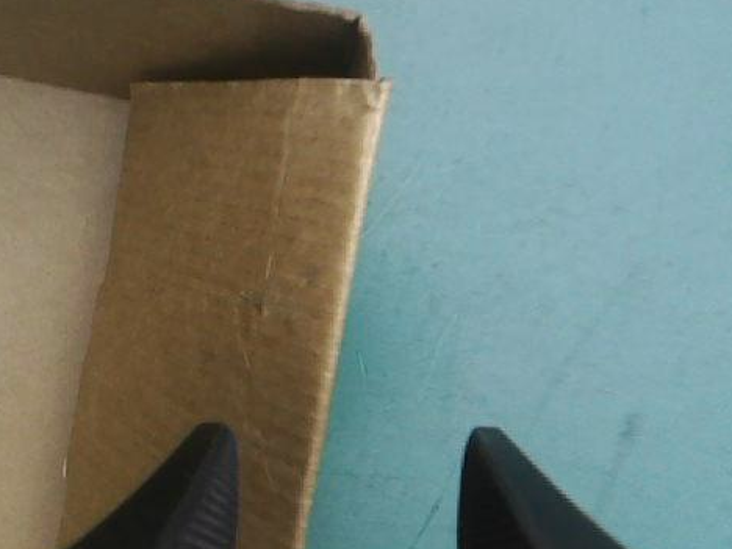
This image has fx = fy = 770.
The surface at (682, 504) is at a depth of 277 mm.
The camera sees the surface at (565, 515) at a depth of 93 mm.
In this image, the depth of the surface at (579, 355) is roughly 272 mm.
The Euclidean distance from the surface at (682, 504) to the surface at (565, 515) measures 210 mm.
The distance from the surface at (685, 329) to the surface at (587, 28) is 110 mm.
